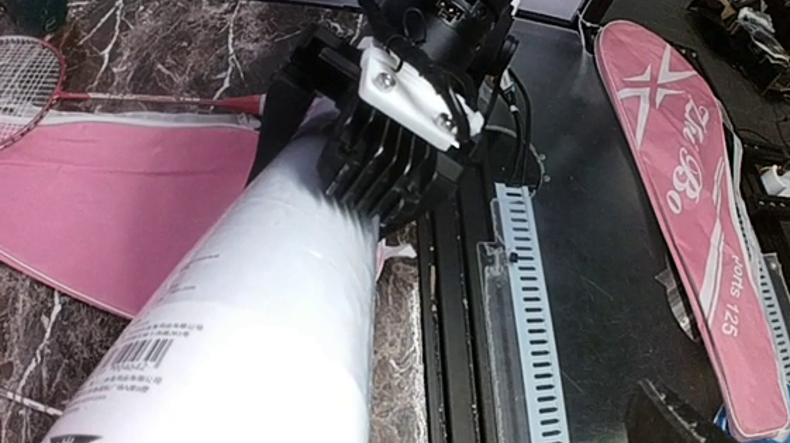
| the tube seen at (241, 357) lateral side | left |
